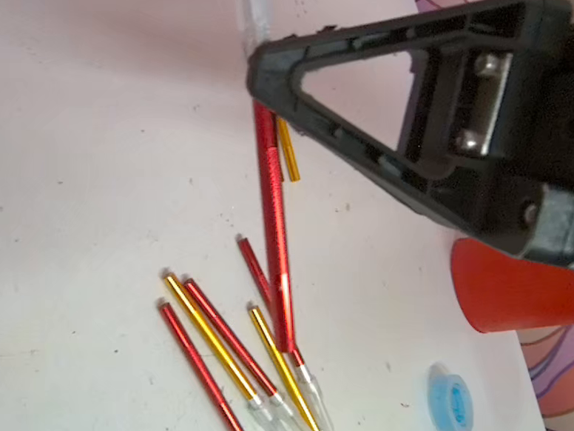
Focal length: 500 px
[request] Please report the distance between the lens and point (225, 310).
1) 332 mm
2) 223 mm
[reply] 1)
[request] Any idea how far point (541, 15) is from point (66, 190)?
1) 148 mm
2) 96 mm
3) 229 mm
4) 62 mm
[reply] 3)
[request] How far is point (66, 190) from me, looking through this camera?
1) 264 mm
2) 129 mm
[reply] 1)
